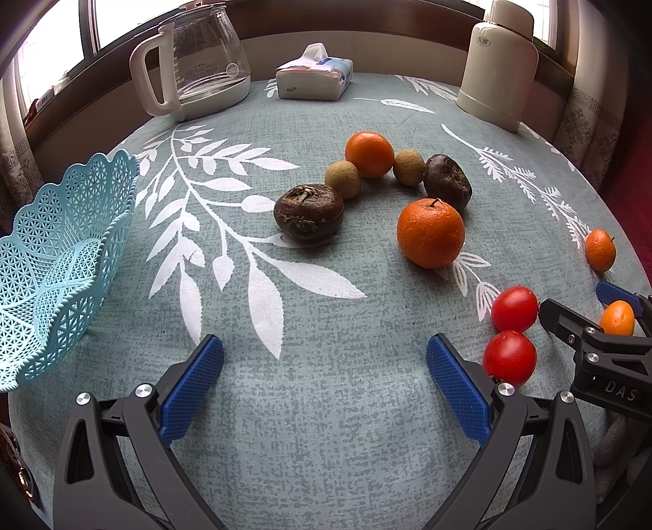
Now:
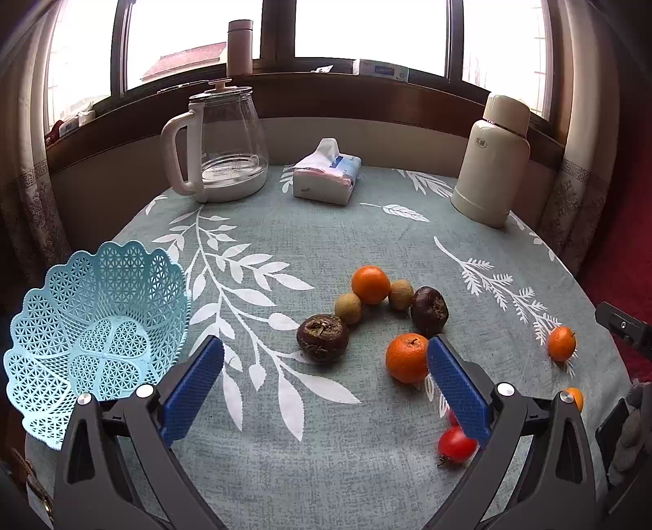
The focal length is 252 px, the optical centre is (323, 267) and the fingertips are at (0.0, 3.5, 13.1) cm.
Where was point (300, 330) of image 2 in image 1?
[277, 203]
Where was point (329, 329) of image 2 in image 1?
[316, 196]
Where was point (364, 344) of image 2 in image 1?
[366, 221]
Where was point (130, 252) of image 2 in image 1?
[93, 168]
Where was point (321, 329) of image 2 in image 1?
[304, 195]
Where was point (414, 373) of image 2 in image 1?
[440, 249]
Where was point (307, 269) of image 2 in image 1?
[291, 151]
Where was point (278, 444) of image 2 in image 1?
[247, 365]
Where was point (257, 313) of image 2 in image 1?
[228, 199]
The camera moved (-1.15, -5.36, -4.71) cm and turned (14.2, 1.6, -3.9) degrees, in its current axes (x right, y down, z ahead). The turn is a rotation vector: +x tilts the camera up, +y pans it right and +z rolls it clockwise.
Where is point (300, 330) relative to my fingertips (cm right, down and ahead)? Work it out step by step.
In image 1: (277, 203)
Lens distortion: small
Without the rotation = (277, 203) rotated by (-14.2, -1.6, 3.9) degrees = (274, 263)
Parallax in y = 263 - 330 = -67 px
Pixels from centre = 263 - 267 = -4 px
Depth = (focal length * move down - pixels from centre * move ahead) / parallax = (252 * (-5.36) - (-4) * (-4.71)) / (-67) = (-1350.72 - 18.84) / (-67) = -1369.56 / (-67) = 20.4 cm
Right of the camera = (x - centre x) * depth / focal length = (300 - 323) * 20.4 / 252 = -1.9 cm
Down from the camera = (y - centre y) * depth / focal length = (330 - 267) * 20.4 / 252 = 5.1 cm
From the fingertips = (right, down, depth) - fingertips = (-1.9, 5.1, 20.4) - (0.0, 3.5, 13.1) = (-1.9, 1.6, 7.3) cm
Between the fingers? no
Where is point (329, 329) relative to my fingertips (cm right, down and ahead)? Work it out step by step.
In image 1: (316, 196)
Lens distortion: small
Without the rotation = (316, 196) rotated by (-14.2, -1.6, 3.9) degrees = (312, 260)
Parallax in y = 260 - 329 = -69 px
Pixels from centre = 260 - 267 = -7 px
Depth = (focal length * move down - pixels from centre * move ahead) / parallax = (252 * (-5.36) - (-7) * (-4.71)) / (-69) = (-1350.72 - 32.97) / (-69) = -1383.69 / (-69) = 20.1 cm
Right of the camera = (x - centre x) * depth / focal length = (329 - 323) * 20.1 / 252 = 0.5 cm
Down from the camera = (y - centre y) * depth / focal length = (329 - 267) * 20.1 / 252 = 4.9 cm
From the fingertips = (right, down, depth) - fingertips = (0.5, 4.9, 20.1) - (0.0, 3.5, 13.1) = (0.5, 1.4, 7.0) cm
Between the fingers? no
